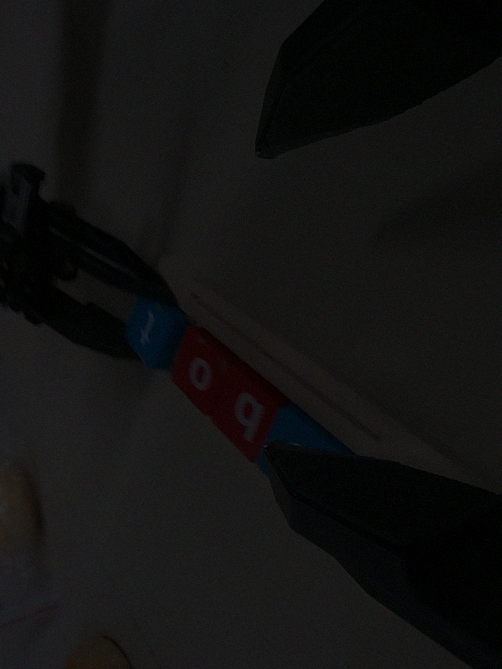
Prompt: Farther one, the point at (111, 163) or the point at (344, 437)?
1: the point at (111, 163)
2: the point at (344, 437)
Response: 1

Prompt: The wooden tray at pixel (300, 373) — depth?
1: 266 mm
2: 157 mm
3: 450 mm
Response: 2

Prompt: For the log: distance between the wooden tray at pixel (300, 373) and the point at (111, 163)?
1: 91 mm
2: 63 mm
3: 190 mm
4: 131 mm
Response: 3

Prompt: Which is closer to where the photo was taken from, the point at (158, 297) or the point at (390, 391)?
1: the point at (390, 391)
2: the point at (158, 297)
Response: 1

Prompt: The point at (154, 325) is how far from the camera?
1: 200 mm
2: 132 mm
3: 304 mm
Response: 1

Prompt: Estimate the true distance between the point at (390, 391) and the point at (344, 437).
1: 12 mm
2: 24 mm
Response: 2

